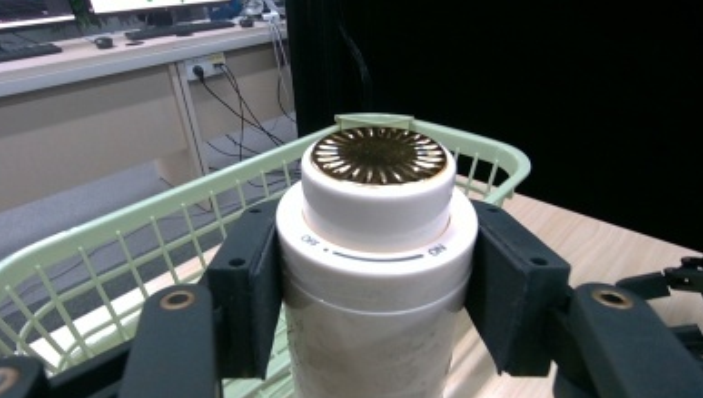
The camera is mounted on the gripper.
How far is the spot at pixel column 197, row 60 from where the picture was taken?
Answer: 1484 mm
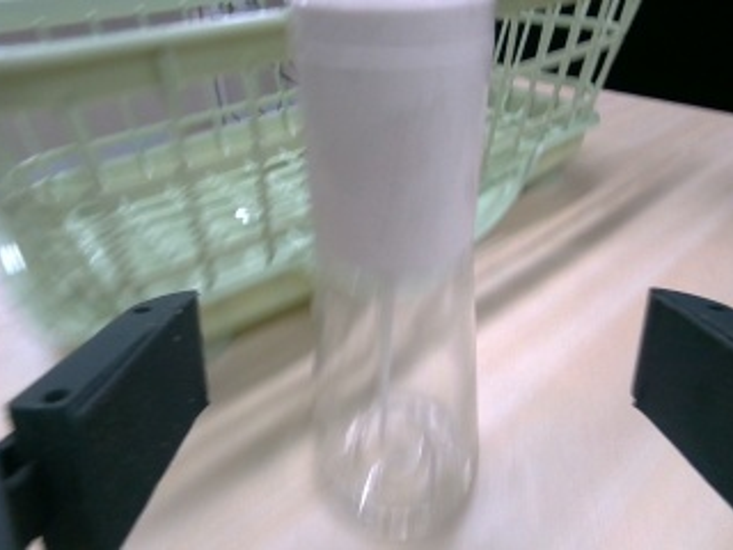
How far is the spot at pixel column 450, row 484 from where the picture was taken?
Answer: 187 mm
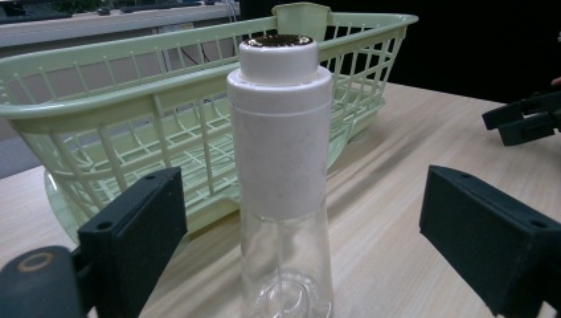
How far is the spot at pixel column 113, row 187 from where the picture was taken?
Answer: 299 mm
